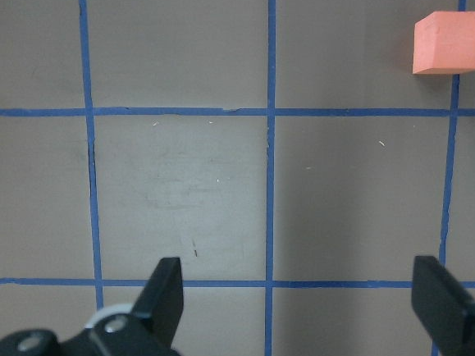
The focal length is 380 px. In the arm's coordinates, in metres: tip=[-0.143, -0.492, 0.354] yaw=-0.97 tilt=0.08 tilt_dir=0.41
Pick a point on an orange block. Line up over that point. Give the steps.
Orange block: pixel (447, 43)
Where the gripper would land: (279, 166)
Offset right in the picture ≈ 0.191 m
Offset up in the picture ≈ 0.144 m
Picture right, in the arm's axes = (cos(yaw), sin(yaw)) = (cos(-0.97), sin(-0.97)) = (0.565, -0.825)
Picture up, in the arm's axes = (-sin(yaw), cos(yaw)) = (0.825, 0.565)
Move = offset right · picture right + offset up · picture up = 0.191 · (0.565, -0.825) + 0.144 · (0.825, 0.565) = (0.227, -0.076) m
Goal = tip + move = (-0.143, -0.492) + (0.227, -0.076) = (0.084, -0.568) m
Length of the move = √(0.227² + (-0.076)²) = 0.239 m
Already lined up (within 0.02 m)? 0.239 ≥ 0.02, so no
